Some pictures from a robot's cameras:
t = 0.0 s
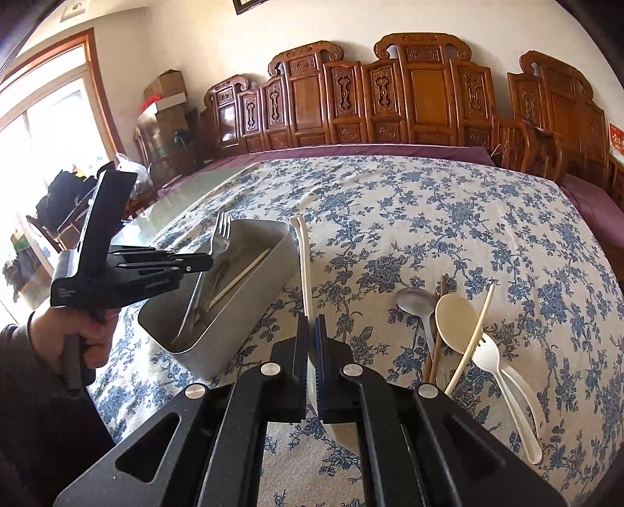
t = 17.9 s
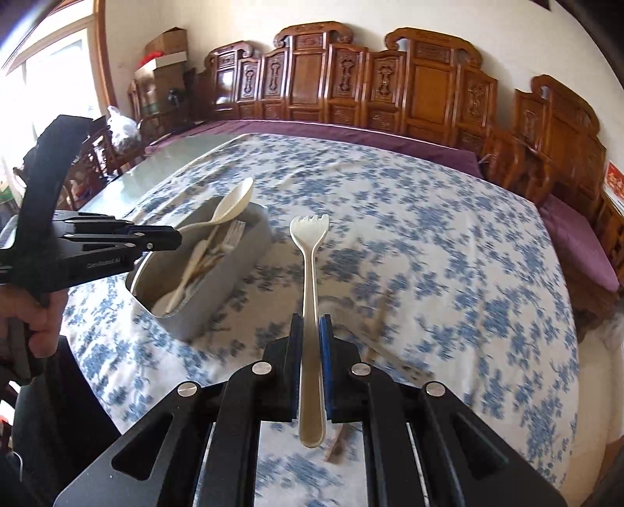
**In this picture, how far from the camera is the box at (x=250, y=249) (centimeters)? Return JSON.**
{"result_cm": 30.4}

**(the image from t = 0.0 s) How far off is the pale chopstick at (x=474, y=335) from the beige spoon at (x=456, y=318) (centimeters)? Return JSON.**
{"result_cm": 2.4}

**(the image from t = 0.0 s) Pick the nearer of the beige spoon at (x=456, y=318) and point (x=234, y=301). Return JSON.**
{"result": "beige spoon at (x=456, y=318)"}

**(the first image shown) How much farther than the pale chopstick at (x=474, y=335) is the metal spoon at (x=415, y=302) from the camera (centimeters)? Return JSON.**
{"result_cm": 6.6}

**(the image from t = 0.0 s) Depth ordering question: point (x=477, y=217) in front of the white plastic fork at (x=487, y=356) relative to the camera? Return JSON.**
{"result": false}

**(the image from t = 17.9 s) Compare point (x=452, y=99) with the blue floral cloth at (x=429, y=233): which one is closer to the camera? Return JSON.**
{"result": "blue floral cloth at (x=429, y=233)"}

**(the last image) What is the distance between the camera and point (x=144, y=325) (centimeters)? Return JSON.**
{"result_cm": 26.0}

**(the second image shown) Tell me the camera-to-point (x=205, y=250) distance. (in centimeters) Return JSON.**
{"result_cm": 34.2}

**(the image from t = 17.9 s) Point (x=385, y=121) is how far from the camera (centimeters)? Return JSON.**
{"result_cm": 106.6}

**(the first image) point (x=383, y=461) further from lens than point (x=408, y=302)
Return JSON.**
{"result": false}

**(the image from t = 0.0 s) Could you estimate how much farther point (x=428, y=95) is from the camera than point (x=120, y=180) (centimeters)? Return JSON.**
{"result_cm": 75.0}

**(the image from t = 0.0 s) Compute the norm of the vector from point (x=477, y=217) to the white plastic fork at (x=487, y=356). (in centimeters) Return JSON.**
{"result_cm": 26.1}

